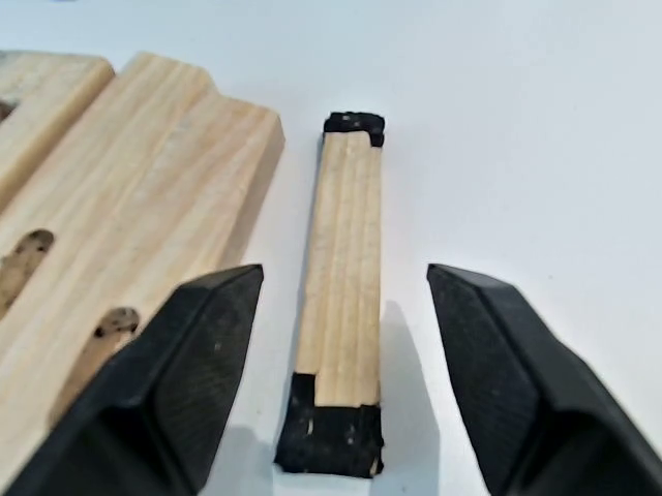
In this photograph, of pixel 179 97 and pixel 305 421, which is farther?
pixel 179 97

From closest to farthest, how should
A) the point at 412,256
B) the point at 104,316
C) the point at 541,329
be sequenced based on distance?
1. the point at 541,329
2. the point at 104,316
3. the point at 412,256

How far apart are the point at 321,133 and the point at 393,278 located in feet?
0.270

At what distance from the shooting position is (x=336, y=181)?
0.417 ft

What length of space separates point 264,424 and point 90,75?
0.151 metres

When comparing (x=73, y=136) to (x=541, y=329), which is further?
(x=73, y=136)

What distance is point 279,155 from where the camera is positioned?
0.141 m

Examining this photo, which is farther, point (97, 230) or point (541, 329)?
point (97, 230)

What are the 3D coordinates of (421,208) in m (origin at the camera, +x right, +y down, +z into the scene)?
(0.036, -0.023, 0.131)

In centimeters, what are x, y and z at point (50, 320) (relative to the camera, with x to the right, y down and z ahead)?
(-7.6, 1.5, 8.4)

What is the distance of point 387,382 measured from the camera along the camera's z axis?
99 mm

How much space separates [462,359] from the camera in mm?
76

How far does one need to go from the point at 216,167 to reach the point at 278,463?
0.316 ft

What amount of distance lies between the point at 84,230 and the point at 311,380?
84 millimetres

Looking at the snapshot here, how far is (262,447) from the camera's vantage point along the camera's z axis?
0.092 m

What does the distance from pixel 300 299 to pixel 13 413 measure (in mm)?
79

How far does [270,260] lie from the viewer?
0.119 metres

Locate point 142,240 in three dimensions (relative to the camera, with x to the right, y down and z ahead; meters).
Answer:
(-0.060, -0.007, 0.098)

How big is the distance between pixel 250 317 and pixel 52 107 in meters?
0.115

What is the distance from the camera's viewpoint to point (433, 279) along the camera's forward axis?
0.095 metres

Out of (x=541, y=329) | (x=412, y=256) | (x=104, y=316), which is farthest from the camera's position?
(x=412, y=256)

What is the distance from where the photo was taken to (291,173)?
0.139 metres

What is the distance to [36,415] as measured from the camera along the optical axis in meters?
0.074
